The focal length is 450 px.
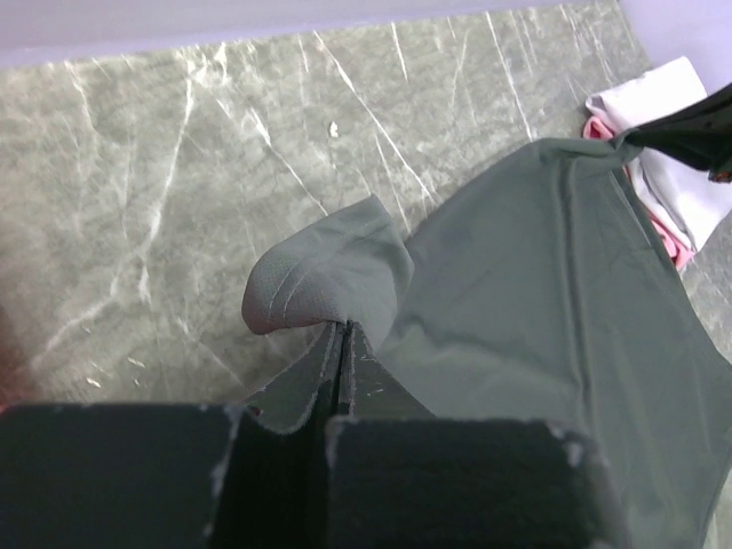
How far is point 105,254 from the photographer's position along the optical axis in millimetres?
262

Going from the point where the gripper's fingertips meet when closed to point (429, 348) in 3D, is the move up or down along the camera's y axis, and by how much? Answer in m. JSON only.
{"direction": "down", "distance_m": 0.037}

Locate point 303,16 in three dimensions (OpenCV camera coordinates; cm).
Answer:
(-5.1, -22.0, 37.4)

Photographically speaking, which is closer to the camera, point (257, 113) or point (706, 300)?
point (257, 113)

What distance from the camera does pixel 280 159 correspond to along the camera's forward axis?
0.333 metres

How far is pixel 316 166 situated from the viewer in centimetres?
34.6

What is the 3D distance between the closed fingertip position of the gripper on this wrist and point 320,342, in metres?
0.030

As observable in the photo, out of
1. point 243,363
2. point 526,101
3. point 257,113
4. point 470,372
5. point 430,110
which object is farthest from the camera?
point 526,101

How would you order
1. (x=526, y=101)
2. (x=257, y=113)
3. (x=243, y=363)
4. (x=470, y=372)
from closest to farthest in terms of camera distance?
(x=243, y=363), (x=257, y=113), (x=470, y=372), (x=526, y=101)

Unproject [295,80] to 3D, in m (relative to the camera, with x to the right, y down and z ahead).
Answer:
(-0.055, -0.159, 0.359)

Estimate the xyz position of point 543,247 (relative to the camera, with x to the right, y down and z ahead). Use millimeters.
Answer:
(178, -30, 443)

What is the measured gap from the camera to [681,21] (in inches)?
26.12

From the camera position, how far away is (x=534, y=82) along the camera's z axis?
51.6 centimetres

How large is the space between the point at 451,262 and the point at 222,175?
0.644ft

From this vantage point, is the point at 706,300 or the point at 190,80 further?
the point at 706,300

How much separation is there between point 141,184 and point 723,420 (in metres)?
0.634

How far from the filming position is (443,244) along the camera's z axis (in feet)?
1.261

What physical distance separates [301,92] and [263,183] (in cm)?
9.2

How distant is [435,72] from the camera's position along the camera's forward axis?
44.0cm

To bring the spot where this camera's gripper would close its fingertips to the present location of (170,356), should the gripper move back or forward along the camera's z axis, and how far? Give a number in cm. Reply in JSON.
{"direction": "forward", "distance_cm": 11.5}

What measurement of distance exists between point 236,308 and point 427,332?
14.8 centimetres

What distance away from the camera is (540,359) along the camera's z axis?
0.401 meters

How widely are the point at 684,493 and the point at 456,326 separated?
0.309 m

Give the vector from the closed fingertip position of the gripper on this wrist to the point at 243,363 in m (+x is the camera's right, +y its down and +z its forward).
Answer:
(-0.071, 0.036, 0.133)

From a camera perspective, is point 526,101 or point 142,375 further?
point 526,101

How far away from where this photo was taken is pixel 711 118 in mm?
389

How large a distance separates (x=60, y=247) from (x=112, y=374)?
0.079 m
